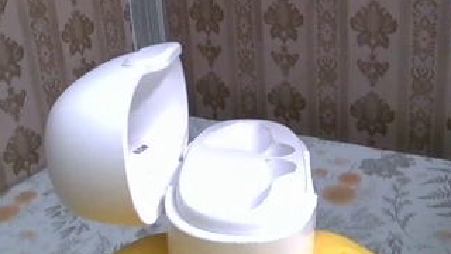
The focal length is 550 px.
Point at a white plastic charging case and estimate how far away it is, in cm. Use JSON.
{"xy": [124, 161], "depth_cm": 6.5}
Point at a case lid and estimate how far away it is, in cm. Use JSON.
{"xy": [117, 126], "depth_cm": 6.6}
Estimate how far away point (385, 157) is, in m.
0.74
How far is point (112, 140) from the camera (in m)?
0.07
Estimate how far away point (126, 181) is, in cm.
6.6
